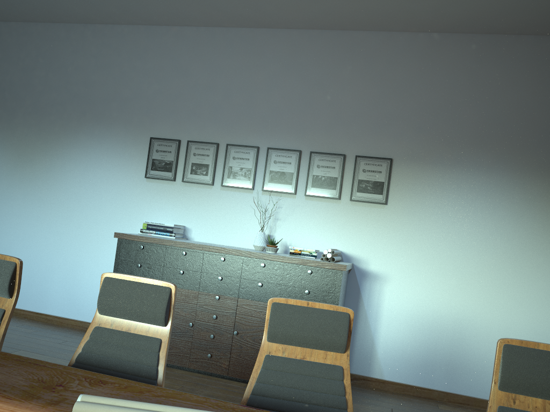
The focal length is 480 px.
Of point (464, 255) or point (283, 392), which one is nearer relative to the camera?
point (283, 392)

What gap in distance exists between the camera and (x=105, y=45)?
19.1 feet

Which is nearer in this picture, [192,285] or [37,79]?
[192,285]

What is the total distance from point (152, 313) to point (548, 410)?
65.9 inches

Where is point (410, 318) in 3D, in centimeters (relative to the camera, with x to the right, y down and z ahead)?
(138, 93, 484)

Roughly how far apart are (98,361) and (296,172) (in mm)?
3379

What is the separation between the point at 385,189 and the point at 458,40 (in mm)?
1686

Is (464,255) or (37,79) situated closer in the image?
(464,255)

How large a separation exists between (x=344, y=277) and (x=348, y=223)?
72 cm

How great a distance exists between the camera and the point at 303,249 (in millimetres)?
4811

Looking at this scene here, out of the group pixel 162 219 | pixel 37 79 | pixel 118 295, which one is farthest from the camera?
pixel 37 79

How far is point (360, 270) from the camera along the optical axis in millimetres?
4975

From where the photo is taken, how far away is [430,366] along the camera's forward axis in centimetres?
477

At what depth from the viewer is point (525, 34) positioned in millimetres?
4712

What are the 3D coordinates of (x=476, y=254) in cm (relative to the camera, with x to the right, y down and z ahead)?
(200, 26, 472)

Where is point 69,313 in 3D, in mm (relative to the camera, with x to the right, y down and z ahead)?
(-2480, 1034, 5743)

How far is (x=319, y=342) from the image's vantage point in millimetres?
2131

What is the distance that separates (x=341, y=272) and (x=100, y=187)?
3.19m

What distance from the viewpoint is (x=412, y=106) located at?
4939 mm

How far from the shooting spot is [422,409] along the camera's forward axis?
438 cm

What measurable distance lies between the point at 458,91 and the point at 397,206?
132 cm

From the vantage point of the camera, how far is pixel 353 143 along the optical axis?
16.6ft

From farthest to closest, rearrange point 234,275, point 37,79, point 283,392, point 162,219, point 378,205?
point 37,79
point 162,219
point 378,205
point 234,275
point 283,392
